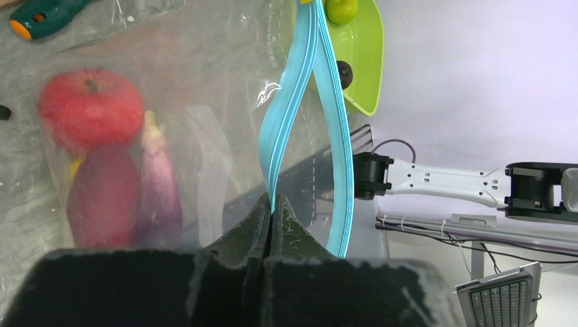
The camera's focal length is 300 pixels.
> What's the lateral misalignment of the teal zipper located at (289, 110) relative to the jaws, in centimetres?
Just about 0.6 centimetres right.
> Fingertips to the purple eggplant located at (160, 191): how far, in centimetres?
Approximately 23.5 centimetres.
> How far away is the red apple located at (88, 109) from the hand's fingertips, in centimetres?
23.7 centimetres, roughly.
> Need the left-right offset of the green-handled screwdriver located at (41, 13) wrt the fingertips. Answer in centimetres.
20.5 centimetres left, roughly.
